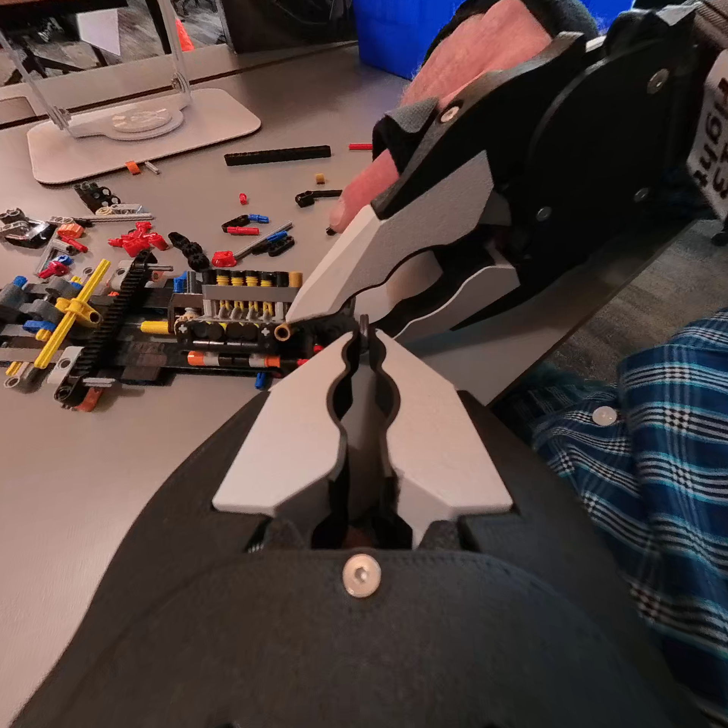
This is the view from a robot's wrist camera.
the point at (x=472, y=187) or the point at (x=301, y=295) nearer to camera point at (x=472, y=187)
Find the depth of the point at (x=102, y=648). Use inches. 1.8
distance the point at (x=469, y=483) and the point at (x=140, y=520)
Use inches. 2.7
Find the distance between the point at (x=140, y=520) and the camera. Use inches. 2.4
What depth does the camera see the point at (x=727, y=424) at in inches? 4.0
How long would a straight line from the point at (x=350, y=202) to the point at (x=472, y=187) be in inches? 2.0
